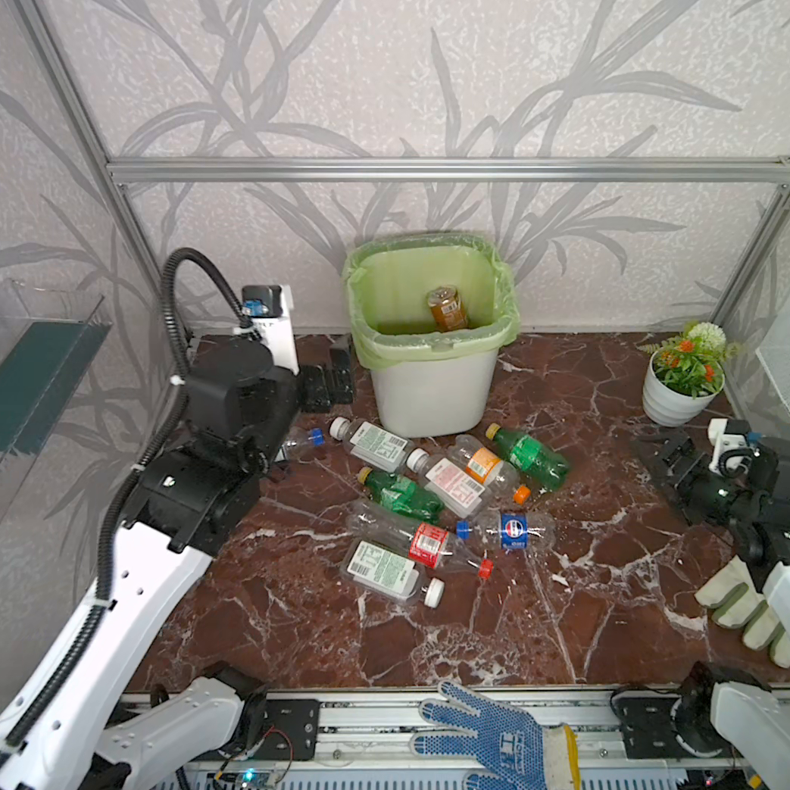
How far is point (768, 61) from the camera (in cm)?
86.4
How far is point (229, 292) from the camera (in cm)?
51.3
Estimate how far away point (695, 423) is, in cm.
108.1
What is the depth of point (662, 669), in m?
0.808
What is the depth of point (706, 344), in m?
1.018
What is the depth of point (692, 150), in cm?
97.5
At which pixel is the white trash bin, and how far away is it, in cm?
(431, 398), 101.1 cm
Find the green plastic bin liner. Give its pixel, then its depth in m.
(388, 285), 1.024 m
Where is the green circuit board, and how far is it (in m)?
(241, 782), 0.715 m
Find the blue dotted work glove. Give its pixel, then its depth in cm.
(522, 759), 72.5 cm
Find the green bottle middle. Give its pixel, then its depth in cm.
(400, 495), 93.9 cm
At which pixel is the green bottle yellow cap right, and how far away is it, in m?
(542, 467), 0.962 m
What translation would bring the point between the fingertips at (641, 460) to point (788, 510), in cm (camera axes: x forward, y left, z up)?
-20.0, -8.5, -2.8
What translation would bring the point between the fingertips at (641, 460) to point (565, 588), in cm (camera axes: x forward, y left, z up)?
6.1, 9.7, -21.2
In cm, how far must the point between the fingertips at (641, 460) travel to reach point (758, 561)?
24.4
